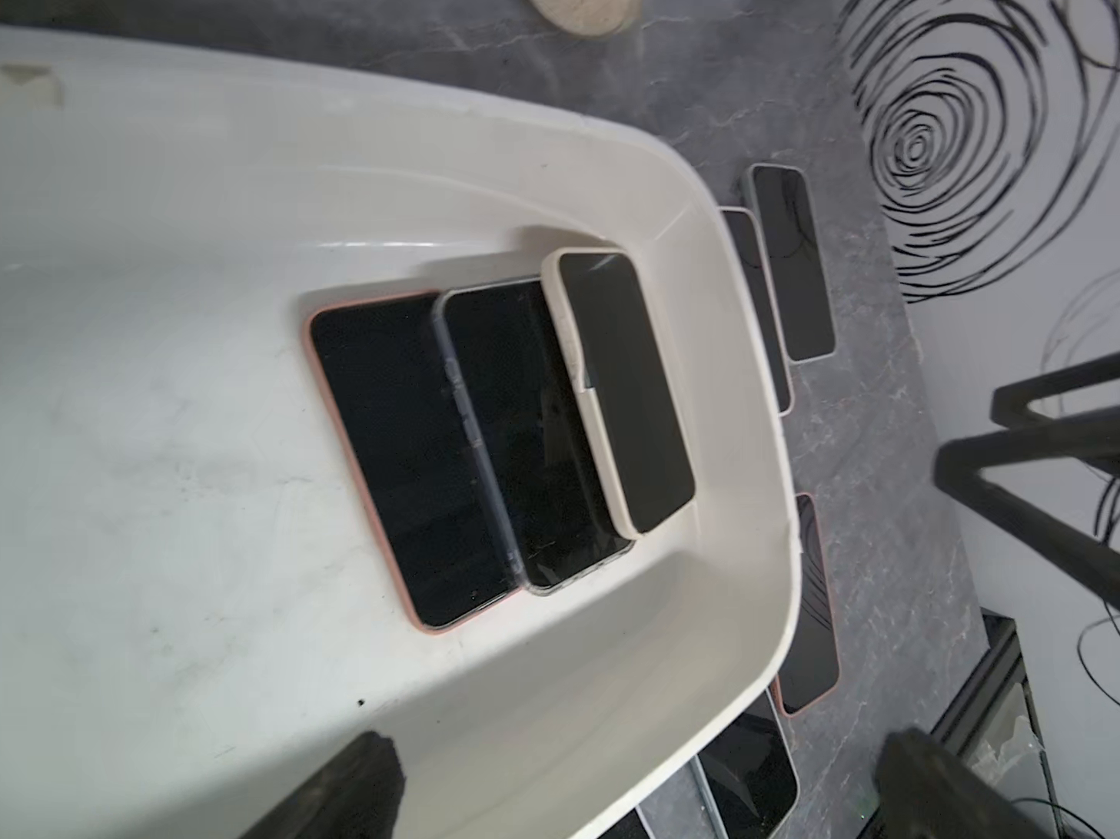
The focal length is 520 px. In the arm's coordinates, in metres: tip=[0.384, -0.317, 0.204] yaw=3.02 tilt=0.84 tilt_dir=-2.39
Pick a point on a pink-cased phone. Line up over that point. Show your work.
Pink-cased phone: at (398, 465)
Spot straight below the gripper: (414, 622)
Offset right in the image ~ -0.011 m
Offset up in the image ~ 0.068 m
Image right, in the arm's axes = (cos(yaw), sin(yaw)) = (cos(3.02), sin(3.02)) = (-0.993, 0.121)
Image up, in the arm's axes = (-sin(yaw), cos(yaw)) = (-0.121, -0.993)
Move = offset right * image right + offset up * image up = -0.011 * (-0.993, 0.121) + 0.068 * (-0.121, -0.993) = (0.003, -0.069) m
Target = tip + move = (0.384, -0.317) + (0.003, -0.069) = (0.387, -0.386) m
Length of the move = sqrt(0.003**2 + (-0.069)**2) = 0.069 m
Lined up already (within 0.02 m)? 0.069 >= 0.02, so no
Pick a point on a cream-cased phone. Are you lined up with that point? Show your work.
Cream-cased phone: at (623, 384)
Spot straight below the gripper: (414, 622)
Offset right in the image ~ 0.098 m
Offset up in the image ~ 0.115 m
Image right, in the arm's axes = (cos(yaw), sin(yaw)) = (cos(3.02), sin(3.02)) = (-0.993, 0.121)
Image up, in the arm's axes = (-sin(yaw), cos(yaw)) = (-0.121, -0.993)
Move = offset right * image right + offset up * image up = 0.098 * (-0.993, 0.121) + 0.115 * (-0.121, -0.993) = (-0.111, -0.102) m
Target = tip + move = (0.384, -0.317) + (-0.111, -0.102) = (0.273, -0.419) m
Length of the move = sqrt((-0.111)**2 + (-0.102)**2) = 0.151 m
Lined up (within 0.02 m)? 0.151 >= 0.02, so no
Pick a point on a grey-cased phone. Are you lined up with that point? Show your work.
Grey-cased phone: at (520, 440)
Spot straight below the gripper: (414, 622)
Offset right in the image ~ 0.043 m
Offset up in the image ~ 0.082 m
Image right, in the arm's axes = (cos(yaw), sin(yaw)) = (cos(3.02), sin(3.02)) = (-0.993, 0.121)
Image up, in the arm's axes = (-sin(yaw), cos(yaw)) = (-0.121, -0.993)
Move = offset right * image right + offset up * image up = 0.043 * (-0.993, 0.121) + 0.082 * (-0.121, -0.993) = (-0.053, -0.076) m
Target = tip + move = (0.384, -0.317) + (-0.053, -0.076) = (0.331, -0.393) m
Length of the move = sqrt((-0.053)**2 + (-0.076)**2) = 0.093 m
Lined up (within 0.02 m)? 0.093 >= 0.02, so no
